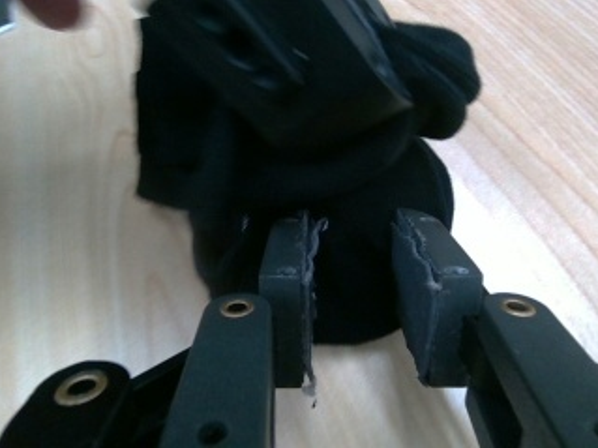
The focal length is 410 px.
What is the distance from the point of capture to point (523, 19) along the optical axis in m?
0.150

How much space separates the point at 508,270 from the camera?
0.109 metres

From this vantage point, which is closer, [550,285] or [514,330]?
[514,330]

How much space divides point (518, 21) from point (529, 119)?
0.048 m

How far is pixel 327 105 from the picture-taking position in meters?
0.061

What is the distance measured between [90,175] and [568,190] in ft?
0.537

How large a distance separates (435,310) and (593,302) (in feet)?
0.210

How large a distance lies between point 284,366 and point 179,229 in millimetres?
79

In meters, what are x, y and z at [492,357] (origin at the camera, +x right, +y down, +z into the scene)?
(0.028, 0.019, 0.057)

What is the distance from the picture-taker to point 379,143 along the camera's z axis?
6.6cm

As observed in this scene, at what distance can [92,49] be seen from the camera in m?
0.195

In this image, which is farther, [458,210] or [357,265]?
[458,210]

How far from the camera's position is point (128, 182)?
152mm

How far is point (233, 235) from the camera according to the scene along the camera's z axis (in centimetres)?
9.4

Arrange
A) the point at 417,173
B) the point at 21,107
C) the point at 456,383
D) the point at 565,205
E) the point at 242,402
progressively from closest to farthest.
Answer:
the point at 242,402 < the point at 456,383 < the point at 417,173 < the point at 565,205 < the point at 21,107

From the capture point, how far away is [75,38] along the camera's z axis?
201 mm

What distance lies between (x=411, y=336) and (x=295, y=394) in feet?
0.139

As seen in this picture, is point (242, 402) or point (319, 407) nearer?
point (242, 402)

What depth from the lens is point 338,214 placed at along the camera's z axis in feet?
0.297

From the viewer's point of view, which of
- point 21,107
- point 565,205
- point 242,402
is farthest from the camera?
point 21,107

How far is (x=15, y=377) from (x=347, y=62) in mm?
132

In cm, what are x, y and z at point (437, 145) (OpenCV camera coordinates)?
(4.6, -2.6, 13.2)

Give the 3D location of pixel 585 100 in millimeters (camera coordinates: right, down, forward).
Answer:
(95, -41, 129)
